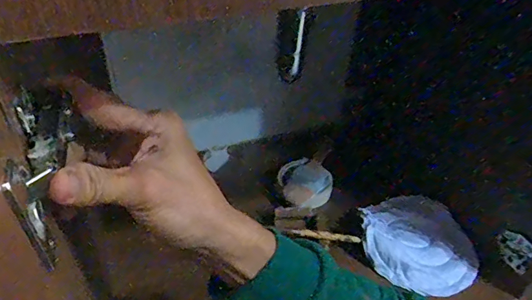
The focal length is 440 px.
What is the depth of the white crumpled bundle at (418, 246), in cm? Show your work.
Edge pixels: (362, 245), (473, 245)
Real size ≈ 15.0 cm
Size in pixels = 473 - 362 = 111 px
Depth = focal length * real size / size in pixels = 440 * 15.0 / 111 = 59.5 cm
